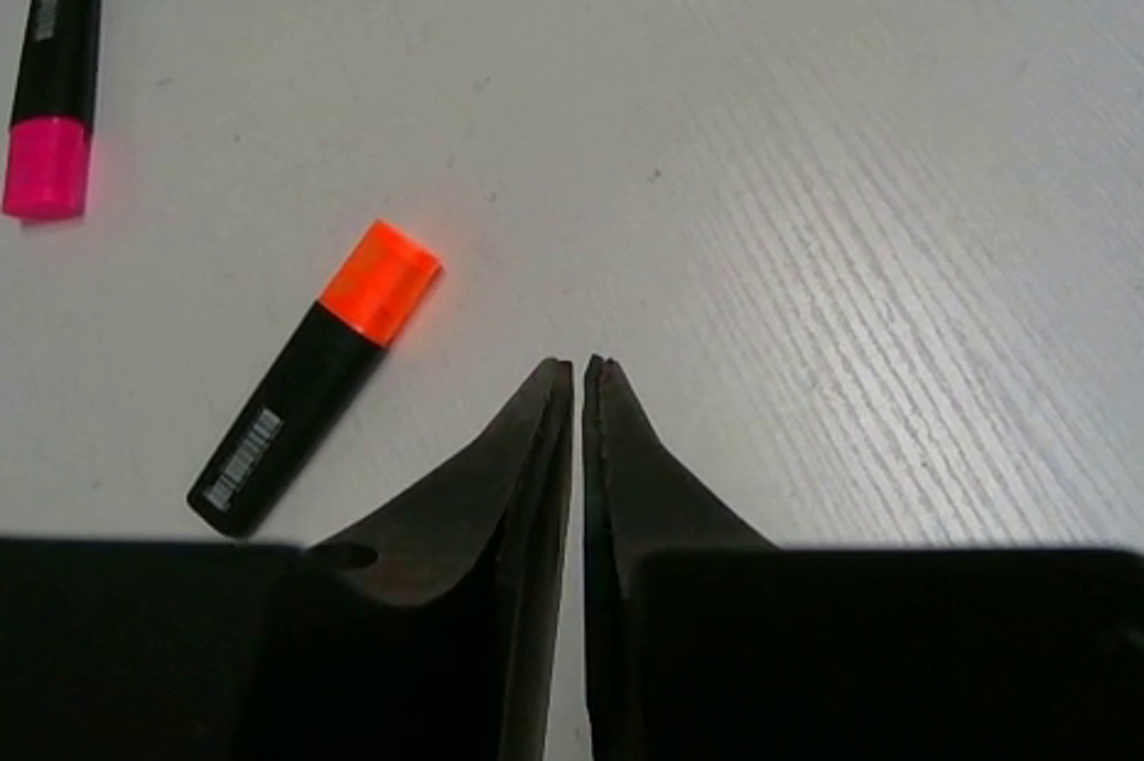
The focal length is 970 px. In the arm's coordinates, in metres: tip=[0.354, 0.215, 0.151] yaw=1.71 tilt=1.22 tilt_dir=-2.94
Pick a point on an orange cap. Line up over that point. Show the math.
Orange cap: at (376, 288)
Spot straight below the gripper: (677, 487)
Error right in the image ~ -0.091 m
Error up in the image ~ 0.060 m
Image right, in the arm's axes = (cos(yaw), sin(yaw)) = (cos(1.71), sin(1.71)) = (-0.139, 0.990)
Image up, in the arm's axes = (-sin(yaw), cos(yaw)) = (-0.990, -0.139)
Move = error right * image right + error up * image up = -0.091 * (-0.139, 0.990) + 0.060 * (-0.990, -0.139) = (-0.047, -0.098) m
Goal = tip + move = (0.354, 0.215) + (-0.047, -0.098) = (0.307, 0.117) m
Length of the move = sqrt((-0.047)**2 + (-0.098)**2) = 0.109 m
Lined up before the move (within 0.02 m)? 0.109 >= 0.02, so no
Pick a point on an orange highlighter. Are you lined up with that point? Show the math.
Orange highlighter: at (342, 337)
Spot straight below the gripper: (677, 487)
Error right in the image ~ -0.100 m
Error up in the image ~ 0.044 m
Image right, in the arm's axes = (cos(yaw), sin(yaw)) = (cos(1.71), sin(1.71)) = (-0.139, 0.990)
Image up, in the arm's axes = (-sin(yaw), cos(yaw)) = (-0.990, -0.139)
Move = error right * image right + error up * image up = -0.100 * (-0.139, 0.990) + 0.044 * (-0.990, -0.139) = (-0.030, -0.105) m
Goal = tip + move = (0.354, 0.215) + (-0.030, -0.105) = (0.324, 0.110) m
Length of the move = sqrt((-0.030)**2 + (-0.105)**2) = 0.109 m
Lined up (within 0.02 m)? 0.109 >= 0.02, so no
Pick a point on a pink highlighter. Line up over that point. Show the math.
Pink highlighter: at (55, 96)
Spot straight below the gripper: (677, 487)
Error right in the image ~ -0.220 m
Error up in the image ~ 0.138 m
Image right, in the arm's axes = (cos(yaw), sin(yaw)) = (cos(1.71), sin(1.71)) = (-0.139, 0.990)
Image up, in the arm's axes = (-sin(yaw), cos(yaw)) = (-0.990, -0.139)
Move = error right * image right + error up * image up = -0.220 * (-0.139, 0.990) + 0.138 * (-0.990, -0.139) = (-0.106, -0.237) m
Goal = tip + move = (0.354, 0.215) + (-0.106, -0.237) = (0.248, -0.022) m
Length of the move = sqrt((-0.106)**2 + (-0.237)**2) = 0.260 m
Lined up before the move (within 0.02 m)? 0.260 >= 0.02, so no
